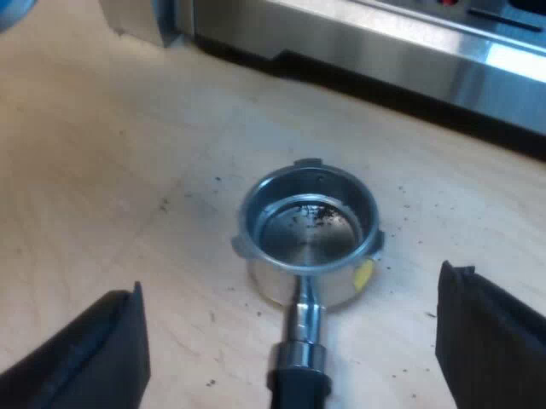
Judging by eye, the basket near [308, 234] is 24.6 cm from the camera.
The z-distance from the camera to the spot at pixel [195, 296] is 24.3 cm.
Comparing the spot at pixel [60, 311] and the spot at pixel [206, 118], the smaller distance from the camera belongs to the spot at pixel [60, 311].
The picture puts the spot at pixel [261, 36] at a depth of 30.9 cm.
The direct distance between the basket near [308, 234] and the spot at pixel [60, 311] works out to 12.0 cm.
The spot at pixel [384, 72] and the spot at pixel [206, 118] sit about 10.7 cm from each other.
